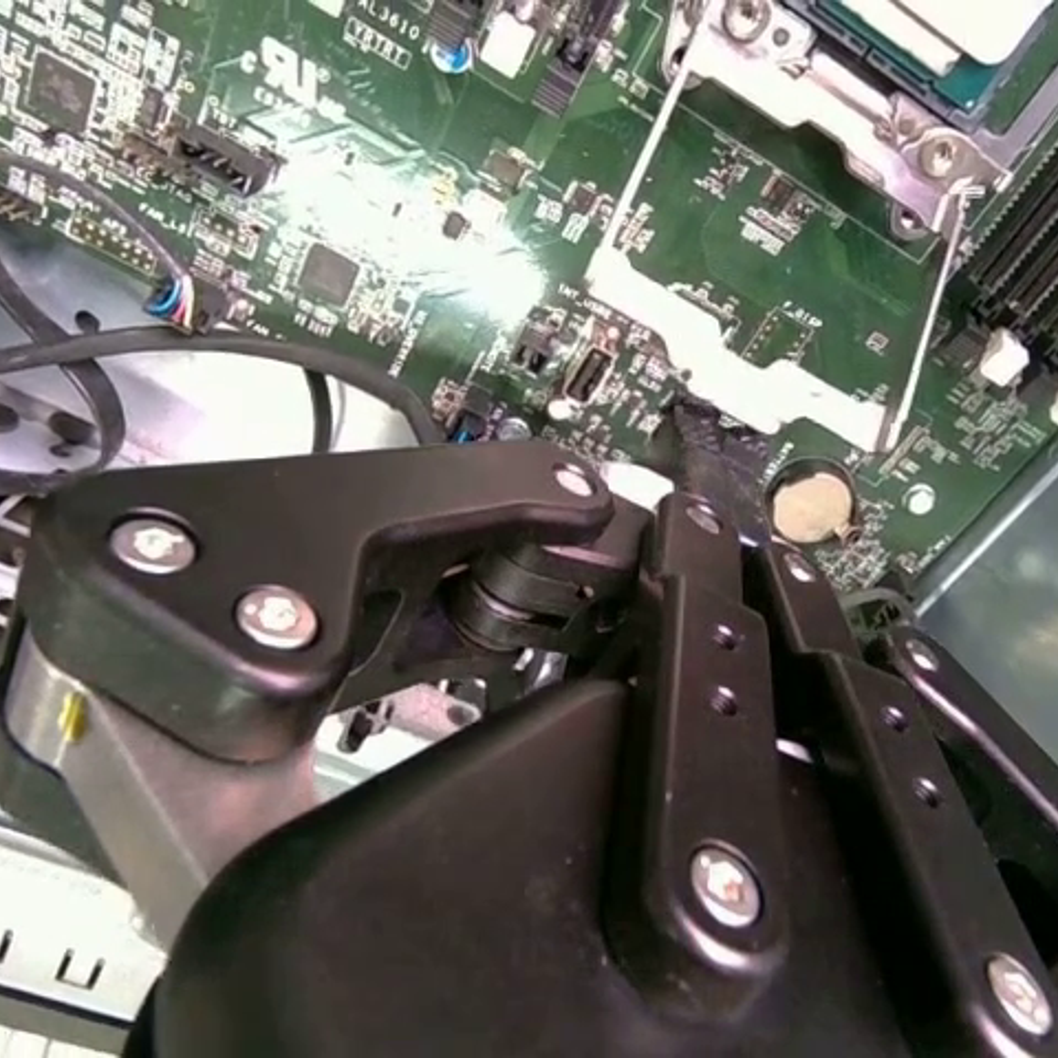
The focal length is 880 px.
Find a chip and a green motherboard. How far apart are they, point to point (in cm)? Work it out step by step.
Chip: at (60, 89), depth ≈ 16.9 cm
Green motherboard: at (406, 214), depth ≈ 18.2 cm
Difference across the image ≈ 6.8 cm
Depth difference = 18.2 - 16.9 = 1.3 cm
Total distance = sqrt(difference across the image^2 + depth difference^2) = sqrt(6.8^2 + 1.3^2) = 6.9 cm
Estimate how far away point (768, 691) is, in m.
0.09
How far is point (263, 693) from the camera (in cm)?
6.6
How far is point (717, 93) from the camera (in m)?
0.17
